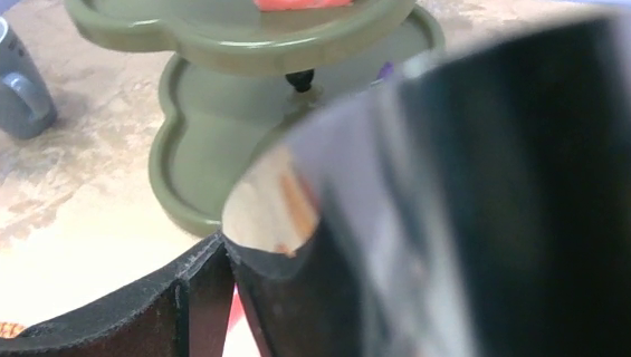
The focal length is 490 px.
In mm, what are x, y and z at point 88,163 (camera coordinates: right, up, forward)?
(-186, 12, 409)

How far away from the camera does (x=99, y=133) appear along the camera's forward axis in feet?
1.414

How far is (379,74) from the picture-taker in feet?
1.341

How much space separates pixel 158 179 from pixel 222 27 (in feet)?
0.486

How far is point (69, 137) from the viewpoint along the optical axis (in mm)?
433

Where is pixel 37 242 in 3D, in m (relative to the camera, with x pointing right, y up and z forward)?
(-0.204, -0.047, 0.365)

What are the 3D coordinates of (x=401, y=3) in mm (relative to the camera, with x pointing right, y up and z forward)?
(42, 85, 237)

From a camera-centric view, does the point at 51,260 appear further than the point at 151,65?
No

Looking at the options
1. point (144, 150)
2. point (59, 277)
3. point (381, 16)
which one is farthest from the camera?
point (144, 150)

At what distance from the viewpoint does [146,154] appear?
40.3 cm

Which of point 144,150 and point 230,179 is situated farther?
point 144,150

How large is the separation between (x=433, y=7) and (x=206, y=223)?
0.982ft

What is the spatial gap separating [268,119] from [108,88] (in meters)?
0.175

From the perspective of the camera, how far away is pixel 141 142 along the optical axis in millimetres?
413

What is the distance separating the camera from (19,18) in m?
0.586

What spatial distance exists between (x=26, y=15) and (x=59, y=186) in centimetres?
30.7

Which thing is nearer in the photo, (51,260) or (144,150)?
(51,260)

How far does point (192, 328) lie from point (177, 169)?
296 mm

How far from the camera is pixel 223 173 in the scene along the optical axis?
36.8 centimetres

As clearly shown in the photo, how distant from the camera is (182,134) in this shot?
40.2cm

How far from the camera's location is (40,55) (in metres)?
0.526

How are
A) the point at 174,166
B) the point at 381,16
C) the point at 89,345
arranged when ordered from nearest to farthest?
1. the point at 89,345
2. the point at 381,16
3. the point at 174,166

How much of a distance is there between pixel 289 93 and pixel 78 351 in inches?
14.39
